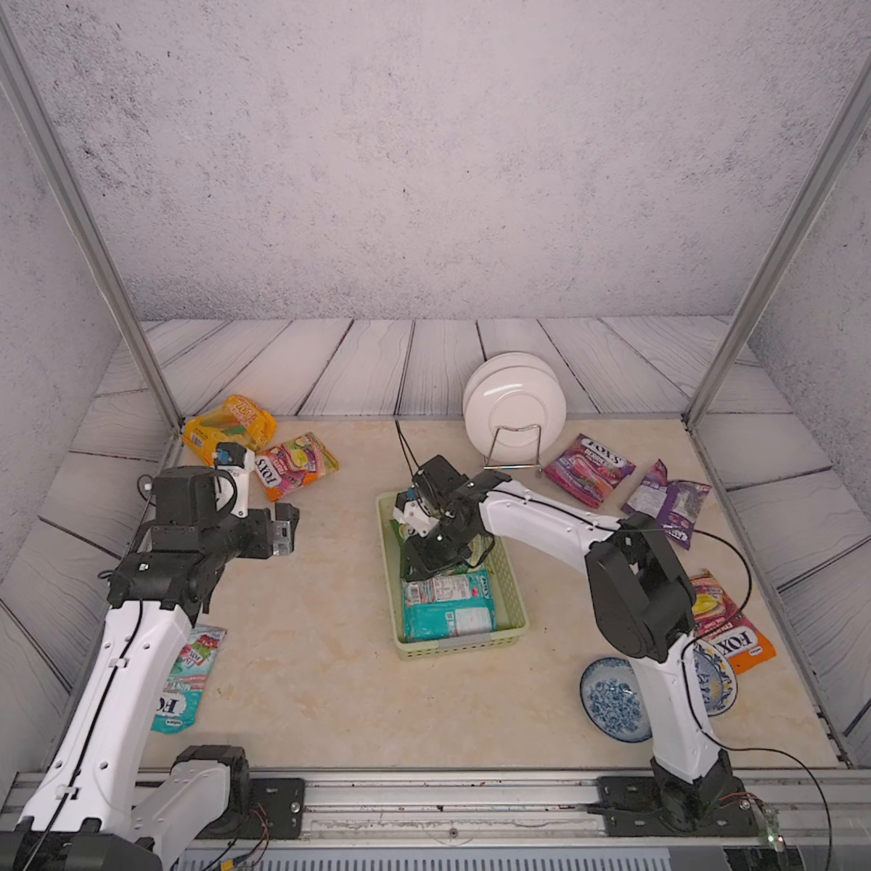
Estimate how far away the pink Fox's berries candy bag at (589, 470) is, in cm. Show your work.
Opposite edges: (564, 449), (614, 490)
Physical size: about 12.6 cm
Size in the image = sqrt((614 - 564)^2 + (490 - 449)^2) = 65 px
Focal length: about 550 px
Depth = focal length * physical size / size in the image = 550 * 12.6 / 65 = 106.6 cm
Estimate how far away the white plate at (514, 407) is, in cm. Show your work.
Opposite edges: (463, 407), (566, 407)
Physical size: about 19.9 cm
Size in the image = 566 - 463 = 103 px
Depth = focal length * physical size / size in the image = 550 * 19.9 / 103 = 106.3 cm
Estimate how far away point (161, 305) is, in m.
1.052
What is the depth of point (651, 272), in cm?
100.7
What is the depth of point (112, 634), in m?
0.479
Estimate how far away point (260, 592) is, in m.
0.969
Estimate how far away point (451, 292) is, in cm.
103.4
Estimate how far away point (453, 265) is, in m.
0.992
